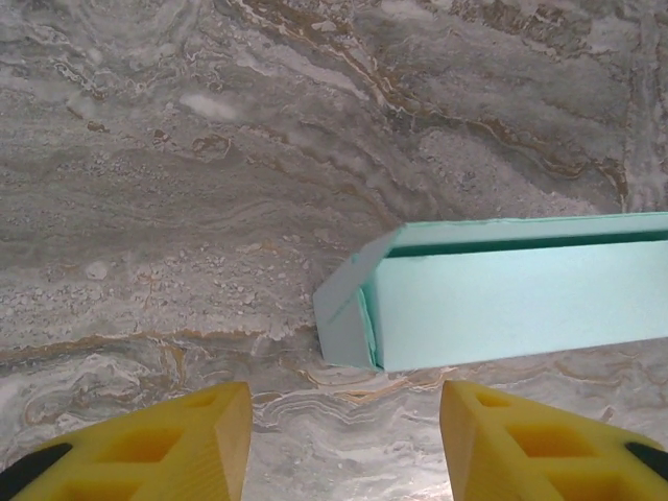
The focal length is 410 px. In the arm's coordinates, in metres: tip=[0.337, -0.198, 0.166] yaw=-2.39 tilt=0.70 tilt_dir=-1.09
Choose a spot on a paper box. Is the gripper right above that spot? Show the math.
Paper box: at (434, 294)
Where the gripper would land: (288, 368)
Offset right in the picture ≈ 0.041 m
Offset up in the picture ≈ 0.030 m
Picture right, in the arm's axes = (cos(yaw), sin(yaw)) = (cos(-2.39), sin(-2.39)) = (-0.731, -0.683)
Picture up, in the arm's axes = (-sin(yaw), cos(yaw)) = (0.683, -0.731)
Move = offset right × picture right + offset up × picture up = 0.041 × (-0.731, -0.683) + 0.030 × (0.683, -0.731) = (-0.009, -0.050) m
Target = tip + move = (0.337, -0.198) + (-0.009, -0.050) = (0.328, -0.248) m
Distance to move = √((-0.009)² + (-0.050)²) = 0.051 m
Lined up (within 0.02 m)? 0.051 ≥ 0.02, so no
